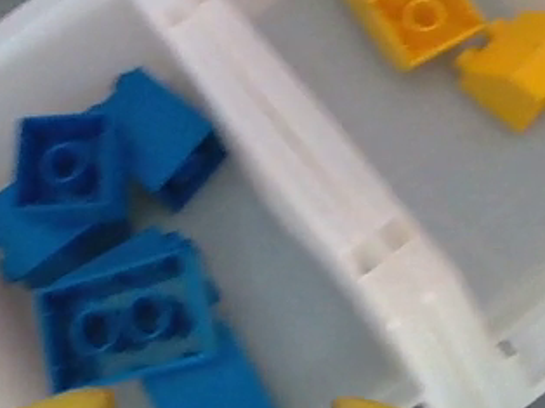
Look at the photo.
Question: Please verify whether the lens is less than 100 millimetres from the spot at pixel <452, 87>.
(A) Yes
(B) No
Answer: (B) No

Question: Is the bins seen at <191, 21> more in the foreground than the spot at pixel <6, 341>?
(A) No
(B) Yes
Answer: (B) Yes

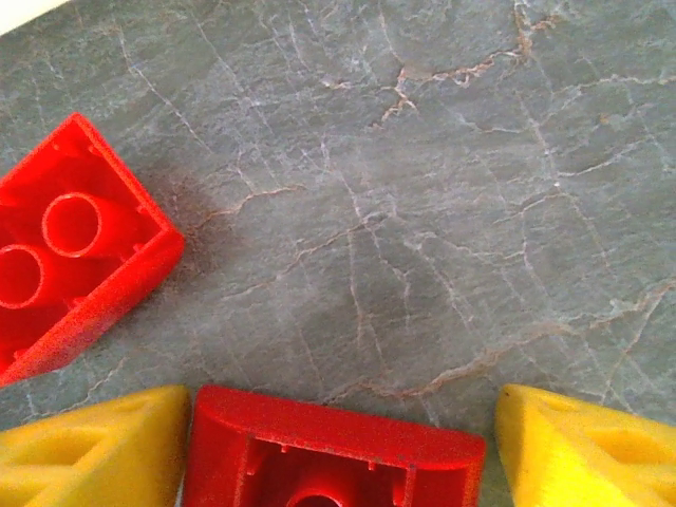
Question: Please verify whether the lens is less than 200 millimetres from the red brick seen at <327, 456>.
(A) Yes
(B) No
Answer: (A) Yes

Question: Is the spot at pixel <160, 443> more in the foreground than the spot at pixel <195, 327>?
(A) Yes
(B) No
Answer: (A) Yes

